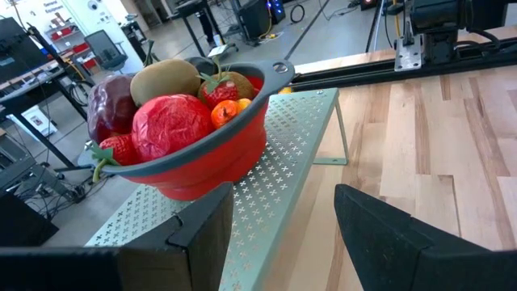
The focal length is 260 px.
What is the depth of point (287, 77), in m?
0.240
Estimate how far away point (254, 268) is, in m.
0.191
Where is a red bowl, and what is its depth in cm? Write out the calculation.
Position in the image: (220, 158)
Endpoints: (155, 186), (293, 75)
Apparent size = √((293 - 155)² + (186 - 75)²) = 177 px
True size ≈ 16.0 cm
Distance from the camera = focal length × true size / apparent size = 260 × 16.0 / 177 = 23.5 cm
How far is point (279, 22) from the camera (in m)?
4.554
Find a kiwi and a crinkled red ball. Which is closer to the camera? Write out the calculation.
Kiwi: pixel (167, 78), depth ≈ 24.7 cm
Crinkled red ball: pixel (171, 120), depth ≈ 21.4 cm
Depths: 21.4 < 24.7
Answer: crinkled red ball
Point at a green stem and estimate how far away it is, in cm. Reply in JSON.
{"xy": [102, 162], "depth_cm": 22.0}
